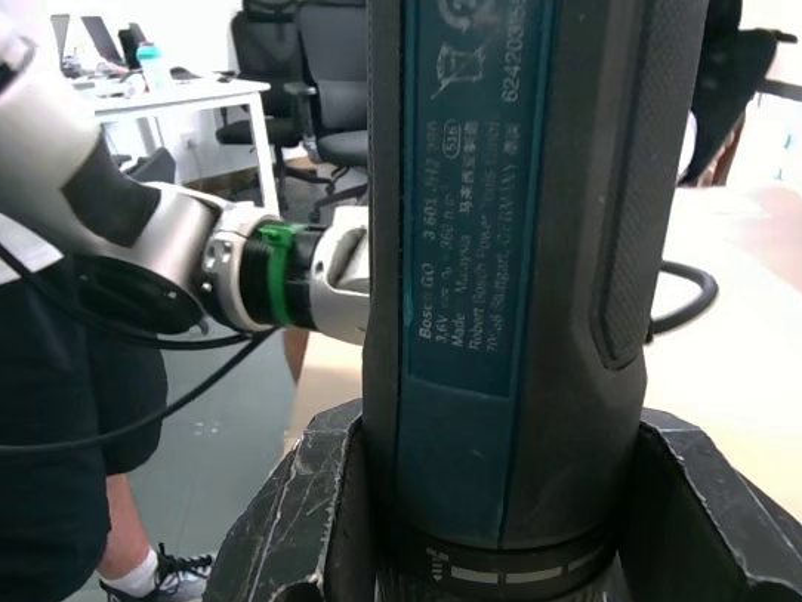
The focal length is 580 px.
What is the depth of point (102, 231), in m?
0.27
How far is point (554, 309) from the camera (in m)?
0.06
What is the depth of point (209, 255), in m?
0.29
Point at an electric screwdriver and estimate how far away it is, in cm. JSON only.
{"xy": [530, 117], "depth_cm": 5.6}
